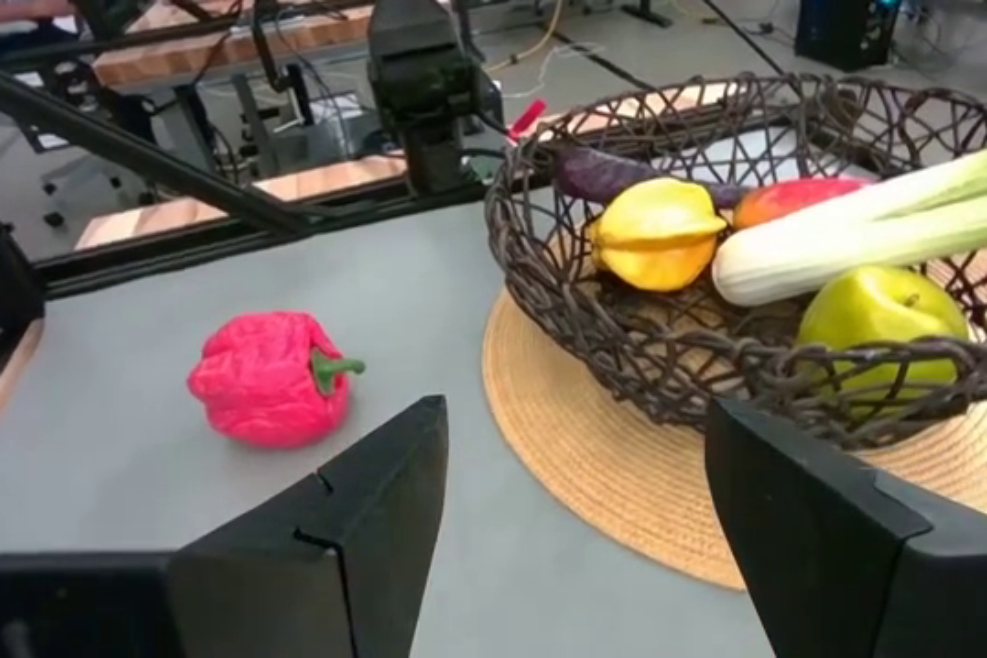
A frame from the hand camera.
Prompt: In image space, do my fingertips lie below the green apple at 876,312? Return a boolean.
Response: True

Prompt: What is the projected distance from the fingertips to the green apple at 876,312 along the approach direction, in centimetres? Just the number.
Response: 15.8

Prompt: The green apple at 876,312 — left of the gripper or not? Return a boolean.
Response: False

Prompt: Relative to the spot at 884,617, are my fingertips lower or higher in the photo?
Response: Higher

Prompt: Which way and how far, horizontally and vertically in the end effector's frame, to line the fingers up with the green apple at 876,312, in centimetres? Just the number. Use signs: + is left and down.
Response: [-14.5, 3.4]

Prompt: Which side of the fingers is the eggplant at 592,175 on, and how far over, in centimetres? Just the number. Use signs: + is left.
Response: -2.7

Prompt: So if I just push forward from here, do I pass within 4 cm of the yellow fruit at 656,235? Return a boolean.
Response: False

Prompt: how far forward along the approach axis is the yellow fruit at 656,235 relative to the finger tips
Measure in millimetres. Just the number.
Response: 264

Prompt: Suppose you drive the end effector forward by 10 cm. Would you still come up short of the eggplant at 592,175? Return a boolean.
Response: True

